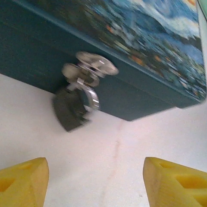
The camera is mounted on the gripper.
the padlock seen at (70, 110) camera range ... 12.0 centimeters
the padlock seen at (70, 110) alignment move from the tool axis ... left by 1.8 centimeters, up by 1.5 centimeters
